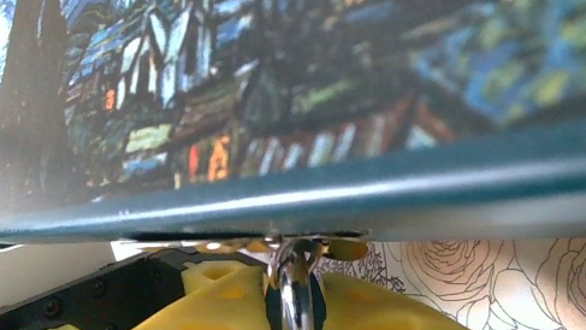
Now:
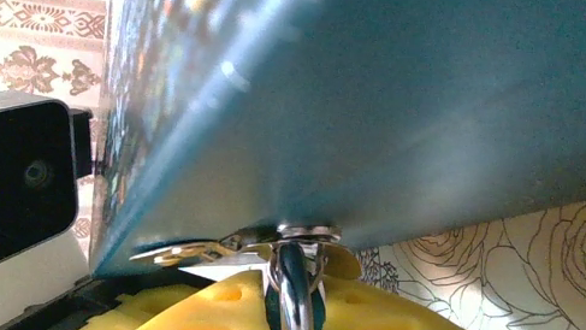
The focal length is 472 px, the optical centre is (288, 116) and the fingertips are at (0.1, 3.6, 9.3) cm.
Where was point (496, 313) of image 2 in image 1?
[502, 328]
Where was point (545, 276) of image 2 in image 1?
[551, 297]
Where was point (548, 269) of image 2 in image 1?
[554, 291]
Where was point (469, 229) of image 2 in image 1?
[481, 251]
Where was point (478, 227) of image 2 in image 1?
[490, 249]
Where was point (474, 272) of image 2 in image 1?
[483, 291]
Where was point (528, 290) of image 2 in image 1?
[534, 308]
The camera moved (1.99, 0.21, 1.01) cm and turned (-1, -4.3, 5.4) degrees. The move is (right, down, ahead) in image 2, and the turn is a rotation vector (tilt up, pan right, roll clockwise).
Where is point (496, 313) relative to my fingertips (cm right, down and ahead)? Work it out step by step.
In image 1: (502, 328)
Lens distortion: small
Corrected for the turn = (502, 328) rotated by (1, 4.3, -5.4) degrees = (564, 303)
Parallax in x = 564 - 496 = 68 px
Pixels from centre = 564 - 288 = 276 px
Depth = (focal length × move right - pixels from centre × move ahead) / parallax = (472 × 1.99 - 276 × 1.01) / 68 = (939.28 - 278.76) / 68 = 660.52 / 68 = 9.7 cm
Right of the camera = (x - centre x) × depth / focal length = (496 - 288) × 9.7 / 472 = 4.3 cm
Down from the camera = (y - centre y) × depth / focal length = (313 - 116) × 9.7 / 472 = 4.0 cm
From the fingertips = (right, down, depth) - fingertips = (4.3, 4.0, 9.7) - (0.1, 3.6, 9.3) = (4.2, 0.4, 0.4) cm
Between the fingers? maybe
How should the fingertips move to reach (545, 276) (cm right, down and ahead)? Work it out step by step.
In image 1: (551, 297)
Lens distortion: small
Corrected for the turn = (551, 297) rotated by (1, 4.3, -5.4) degrees = (614, 268)
Parallax in x = 614 - 545 = 69 px
Pixels from centre = 614 - 288 = 326 px
Depth = (focal length × move right - pixels from centre × move ahead) / parallax = (472 × 1.99 - 326 × 1.01) / 69 = (939.28 - 329.26) / 69 = 610.02 / 69 = 8.8 cm
Right of the camera = (x - centre x) × depth / focal length = (545 - 288) × 8.8 / 472 = 4.8 cm
Down from the camera = (y - centre y) × depth / focal length = (276 - 116) × 8.8 / 472 = 3.0 cm
From the fingertips = (right, down, depth) - fingertips = (4.8, 3.0, 8.8) - (0.1, 3.6, 9.3) = (4.7, -0.6, -0.5) cm
Between the fingers? maybe
